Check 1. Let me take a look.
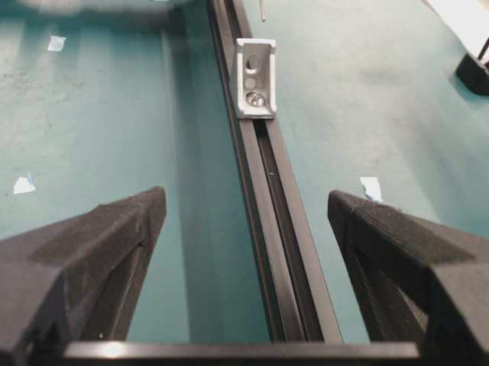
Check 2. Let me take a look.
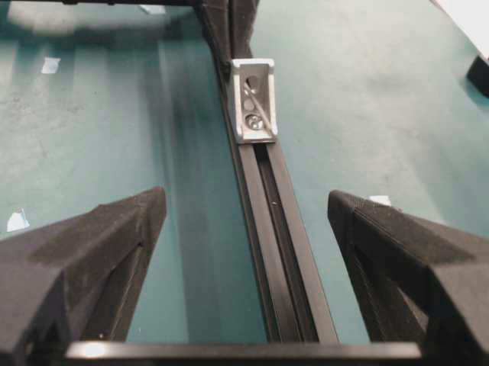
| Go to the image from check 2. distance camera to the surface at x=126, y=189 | 9.6 in |
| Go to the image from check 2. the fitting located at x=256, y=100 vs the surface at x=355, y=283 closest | The surface at x=355, y=283 |
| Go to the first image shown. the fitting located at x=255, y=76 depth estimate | 9.7 in |
